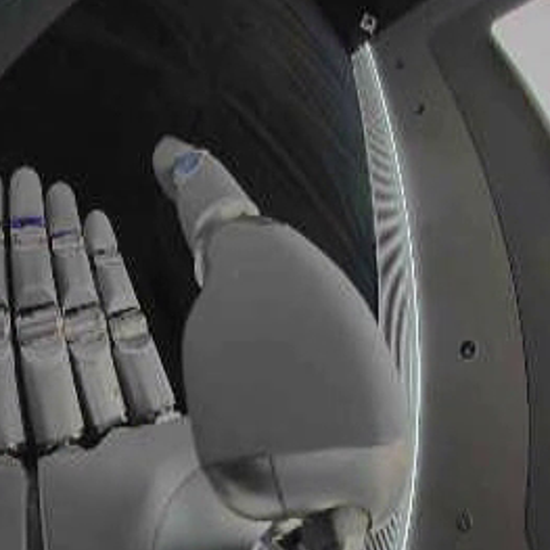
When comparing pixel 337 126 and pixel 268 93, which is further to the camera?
pixel 337 126

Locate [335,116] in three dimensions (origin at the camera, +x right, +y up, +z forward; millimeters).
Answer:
(459, 854, 1848)

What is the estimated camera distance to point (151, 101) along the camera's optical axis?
0.693 metres

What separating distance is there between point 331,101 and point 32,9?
1971 millimetres

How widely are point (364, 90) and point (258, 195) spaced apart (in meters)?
2.135

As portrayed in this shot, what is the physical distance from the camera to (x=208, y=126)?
2.814ft

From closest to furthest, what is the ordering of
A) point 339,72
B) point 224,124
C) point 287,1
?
1. point 224,124
2. point 287,1
3. point 339,72

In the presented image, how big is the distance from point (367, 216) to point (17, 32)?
194.6 centimetres

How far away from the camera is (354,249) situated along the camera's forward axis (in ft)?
5.218

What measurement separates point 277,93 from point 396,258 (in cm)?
110.5

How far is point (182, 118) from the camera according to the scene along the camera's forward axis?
0.777m

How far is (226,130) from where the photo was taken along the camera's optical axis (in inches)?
36.45

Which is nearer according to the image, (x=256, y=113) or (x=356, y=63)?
(x=256, y=113)

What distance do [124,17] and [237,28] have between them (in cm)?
63.3

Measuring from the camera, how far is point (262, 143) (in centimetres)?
108.1

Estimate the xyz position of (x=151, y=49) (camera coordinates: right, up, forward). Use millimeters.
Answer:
(-358, 590, 720)

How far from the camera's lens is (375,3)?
2299mm

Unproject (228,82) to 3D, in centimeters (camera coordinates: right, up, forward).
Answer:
(-15.0, 60.6, 99.7)

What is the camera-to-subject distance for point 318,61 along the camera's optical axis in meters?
1.889

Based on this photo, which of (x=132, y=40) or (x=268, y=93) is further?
(x=268, y=93)

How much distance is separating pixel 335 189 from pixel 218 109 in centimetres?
83.4

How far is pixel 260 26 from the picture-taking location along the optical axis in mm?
1321

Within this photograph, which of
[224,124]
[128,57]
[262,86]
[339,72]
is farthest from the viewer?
[339,72]
